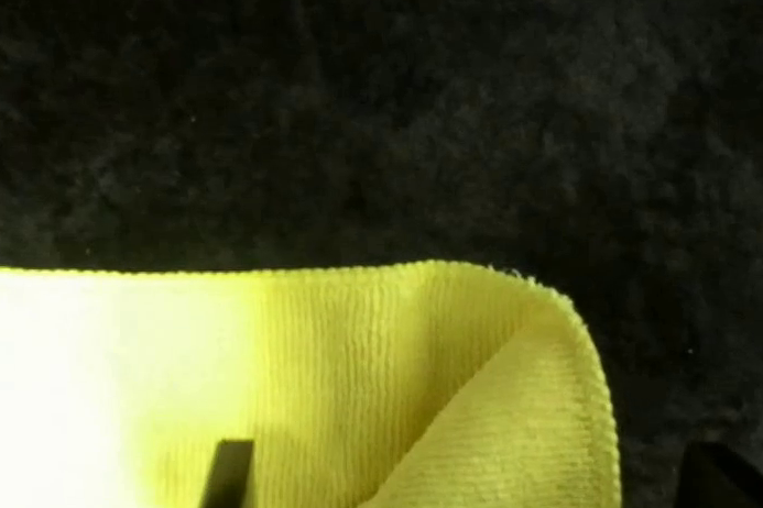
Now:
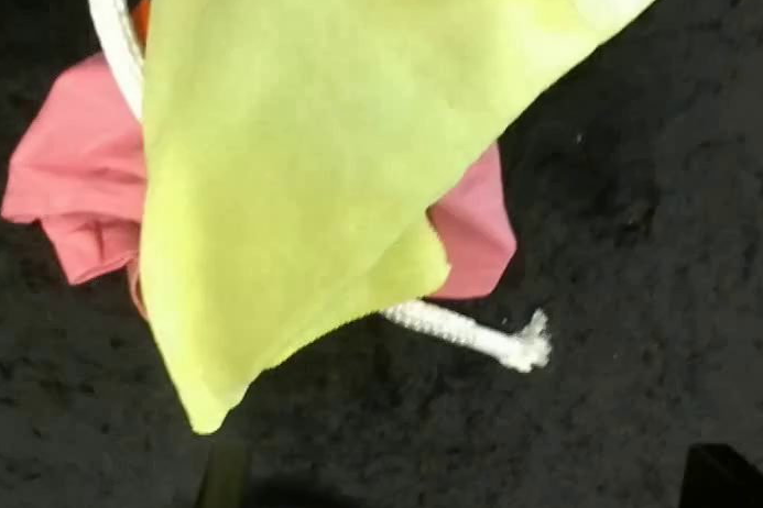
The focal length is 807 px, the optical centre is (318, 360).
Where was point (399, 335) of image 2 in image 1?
out of view
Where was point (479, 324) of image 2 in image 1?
out of view
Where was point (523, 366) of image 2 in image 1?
out of view
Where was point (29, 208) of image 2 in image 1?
out of view
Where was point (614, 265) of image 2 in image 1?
out of view
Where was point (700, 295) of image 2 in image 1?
out of view
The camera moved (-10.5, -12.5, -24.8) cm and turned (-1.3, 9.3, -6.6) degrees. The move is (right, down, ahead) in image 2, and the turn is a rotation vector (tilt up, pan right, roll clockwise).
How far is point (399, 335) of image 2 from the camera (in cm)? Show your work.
Match in image 1: out of view, so can't triangulate
Estimated depth ~ 39.5 cm
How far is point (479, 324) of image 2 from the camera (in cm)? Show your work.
Match in image 1: out of view, so can't triangulate
Estimated depth ~ 39.8 cm
